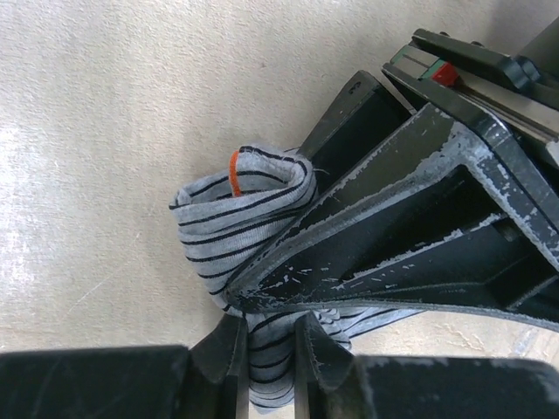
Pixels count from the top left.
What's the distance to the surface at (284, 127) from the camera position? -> Roughly 0.148m
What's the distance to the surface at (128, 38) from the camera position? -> Roughly 0.125m
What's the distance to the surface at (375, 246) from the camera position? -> Roughly 0.104m
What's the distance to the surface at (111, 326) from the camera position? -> Roughly 0.147m
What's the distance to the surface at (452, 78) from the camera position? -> Roughly 0.100m
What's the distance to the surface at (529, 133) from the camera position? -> Roughly 0.076m
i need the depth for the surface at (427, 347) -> Roughly 0.198m
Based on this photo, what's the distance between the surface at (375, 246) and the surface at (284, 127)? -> Roughly 0.065m
